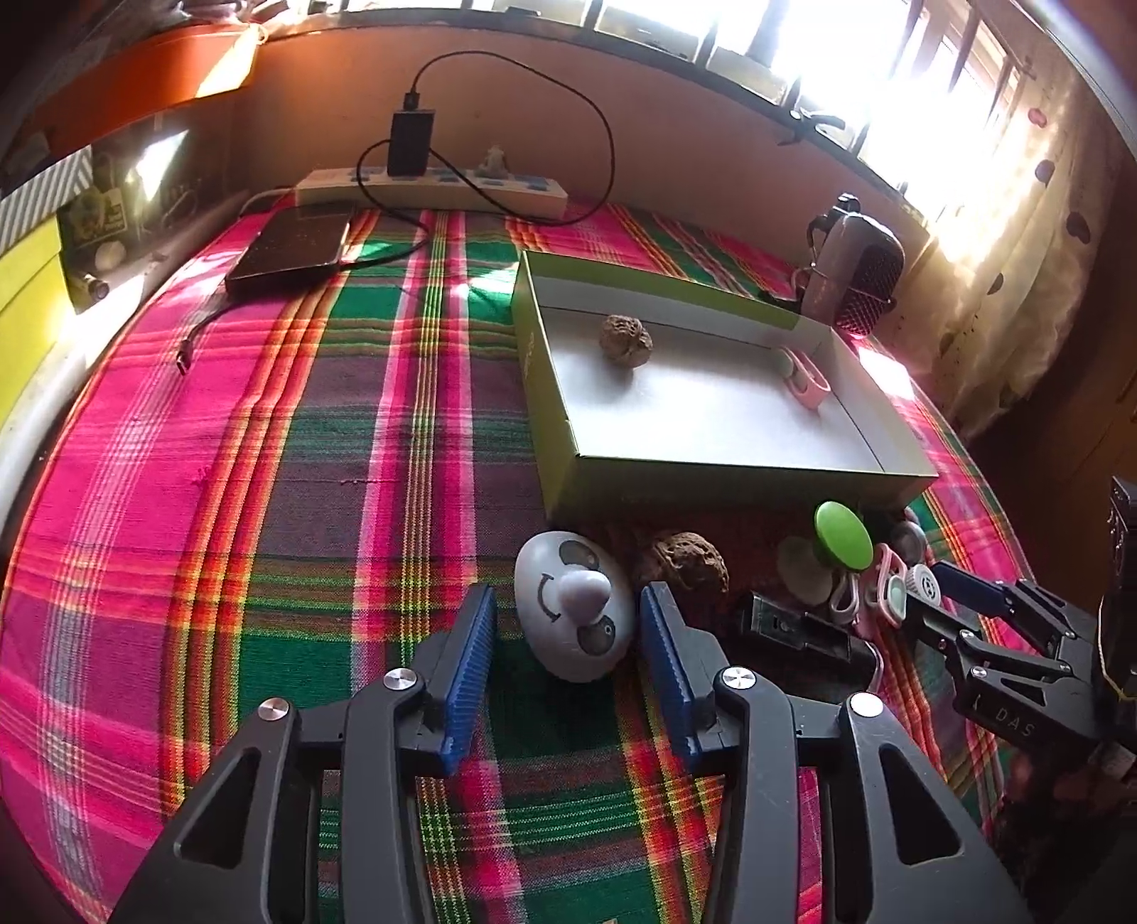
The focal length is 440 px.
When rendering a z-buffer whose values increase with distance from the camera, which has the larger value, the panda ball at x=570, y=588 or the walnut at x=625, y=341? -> The walnut.
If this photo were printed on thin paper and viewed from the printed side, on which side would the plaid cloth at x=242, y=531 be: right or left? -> Left.
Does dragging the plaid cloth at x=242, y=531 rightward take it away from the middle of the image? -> No.
